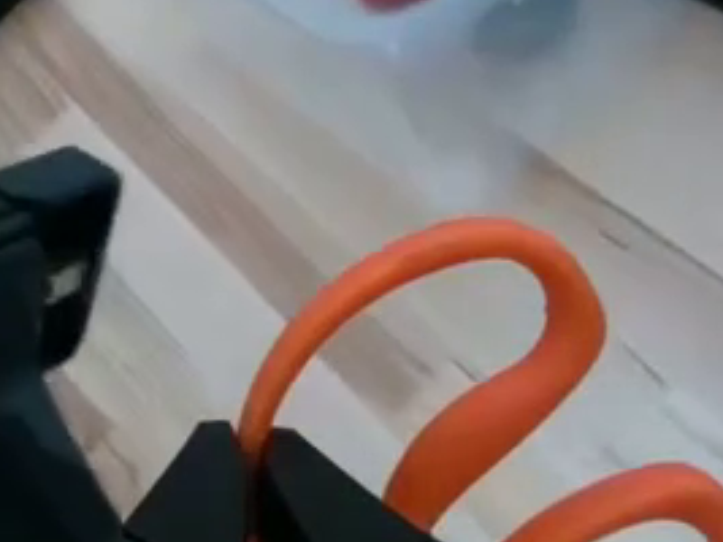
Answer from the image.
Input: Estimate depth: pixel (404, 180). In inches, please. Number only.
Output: 16.6
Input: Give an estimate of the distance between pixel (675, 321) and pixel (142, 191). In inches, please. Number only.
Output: 10.1
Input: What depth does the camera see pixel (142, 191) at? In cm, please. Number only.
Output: 45.6
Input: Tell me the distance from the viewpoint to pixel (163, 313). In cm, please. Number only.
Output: 42.0
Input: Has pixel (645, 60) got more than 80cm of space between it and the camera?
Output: no
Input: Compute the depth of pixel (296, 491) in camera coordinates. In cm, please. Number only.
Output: 8.4
